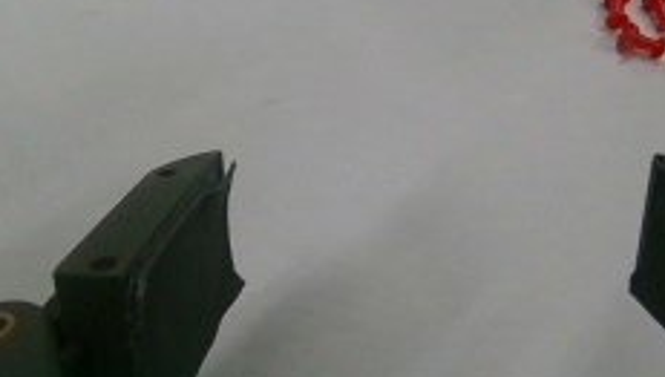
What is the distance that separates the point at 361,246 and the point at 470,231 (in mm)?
27

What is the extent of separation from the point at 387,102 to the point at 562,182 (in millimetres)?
51

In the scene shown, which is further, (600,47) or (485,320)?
(600,47)

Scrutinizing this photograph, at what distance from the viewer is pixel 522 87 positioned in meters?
0.17

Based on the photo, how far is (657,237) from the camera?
91 millimetres

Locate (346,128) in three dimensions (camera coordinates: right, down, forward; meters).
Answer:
(0.004, -0.015, 0.158)

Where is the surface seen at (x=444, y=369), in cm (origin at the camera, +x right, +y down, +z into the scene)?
(2.4, 3.8, 12.9)

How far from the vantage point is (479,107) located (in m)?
0.17

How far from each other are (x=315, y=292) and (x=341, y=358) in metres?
0.01

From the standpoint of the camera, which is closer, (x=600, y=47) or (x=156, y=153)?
(x=156, y=153)

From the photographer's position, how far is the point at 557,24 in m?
0.19

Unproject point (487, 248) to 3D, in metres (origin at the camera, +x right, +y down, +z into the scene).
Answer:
(0.037, 0.014, 0.146)

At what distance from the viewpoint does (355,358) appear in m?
0.13

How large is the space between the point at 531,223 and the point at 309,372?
66 mm

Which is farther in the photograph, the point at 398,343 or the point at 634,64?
the point at 634,64

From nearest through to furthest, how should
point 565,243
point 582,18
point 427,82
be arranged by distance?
point 565,243, point 427,82, point 582,18

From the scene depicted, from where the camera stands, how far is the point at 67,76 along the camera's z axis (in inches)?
6.01

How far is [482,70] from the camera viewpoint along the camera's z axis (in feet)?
0.58

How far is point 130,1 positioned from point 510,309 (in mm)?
124

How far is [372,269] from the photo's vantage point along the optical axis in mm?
139

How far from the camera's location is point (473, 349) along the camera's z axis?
13.3 centimetres

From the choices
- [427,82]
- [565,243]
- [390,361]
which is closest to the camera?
[390,361]
